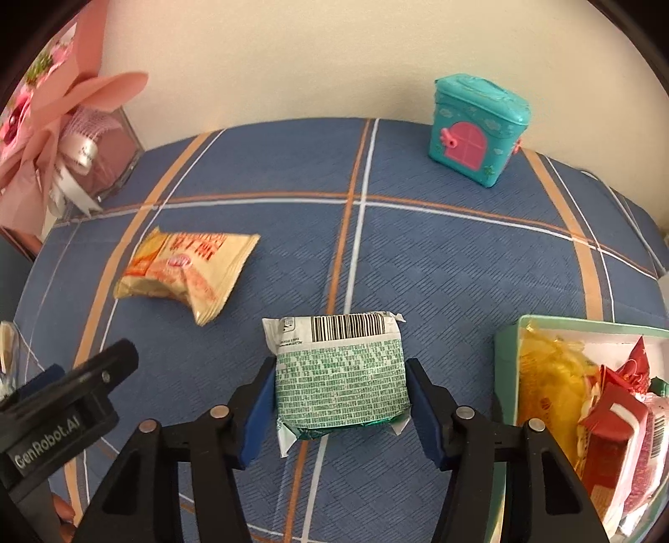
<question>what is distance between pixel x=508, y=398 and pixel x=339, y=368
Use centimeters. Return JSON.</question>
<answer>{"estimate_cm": 8.5}</answer>
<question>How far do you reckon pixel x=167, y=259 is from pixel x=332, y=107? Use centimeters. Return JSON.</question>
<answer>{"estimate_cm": 25.0}</answer>
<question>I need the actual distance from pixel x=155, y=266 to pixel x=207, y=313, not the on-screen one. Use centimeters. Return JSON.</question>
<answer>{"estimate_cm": 4.7}</answer>
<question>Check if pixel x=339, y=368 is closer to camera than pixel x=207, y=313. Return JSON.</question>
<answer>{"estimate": true}</answer>
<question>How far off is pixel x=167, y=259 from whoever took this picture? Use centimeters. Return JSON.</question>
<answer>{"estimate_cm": 12.8}</answer>
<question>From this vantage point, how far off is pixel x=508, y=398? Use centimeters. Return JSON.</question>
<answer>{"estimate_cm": 9.8}</answer>
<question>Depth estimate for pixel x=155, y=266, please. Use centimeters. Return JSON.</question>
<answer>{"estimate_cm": 12.7}</answer>
